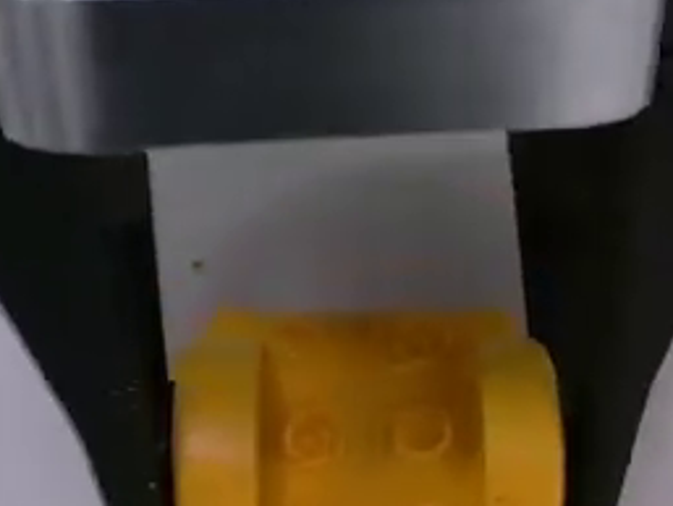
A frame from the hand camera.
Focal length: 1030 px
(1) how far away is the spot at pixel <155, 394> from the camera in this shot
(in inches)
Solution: 5.6 inches.
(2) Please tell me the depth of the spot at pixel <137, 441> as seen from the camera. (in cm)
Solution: 13.8 centimeters.
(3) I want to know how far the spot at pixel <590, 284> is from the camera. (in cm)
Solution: 14.0 centimeters.
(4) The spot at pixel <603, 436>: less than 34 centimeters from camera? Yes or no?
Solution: Yes.
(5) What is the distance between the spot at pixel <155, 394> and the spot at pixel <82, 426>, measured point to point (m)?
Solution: 0.011 meters.
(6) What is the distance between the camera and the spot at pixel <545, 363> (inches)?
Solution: 5.8 inches.
